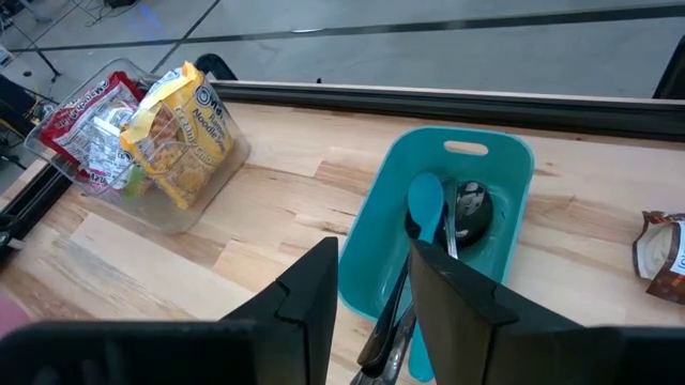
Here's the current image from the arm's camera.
Distance from the jaw tips to the blue spoon along the approach axis?
A. 341mm B. 174mm
=> B. 174mm
With respect to the gripper, is the teal bin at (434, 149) located on the left or on the right?
A. right B. left
=> A. right
Quick one: lateral offset from the jaws to the blue spoon?
A. left: 56mm B. right: 56mm
=> B. right: 56mm
